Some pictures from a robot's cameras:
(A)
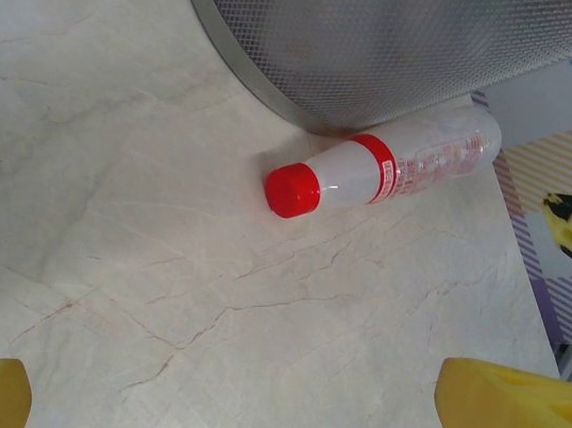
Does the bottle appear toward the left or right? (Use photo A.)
Right

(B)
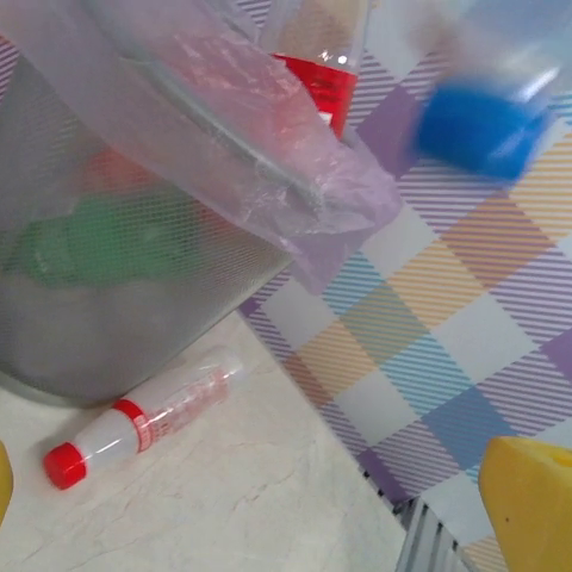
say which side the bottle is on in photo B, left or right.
Left

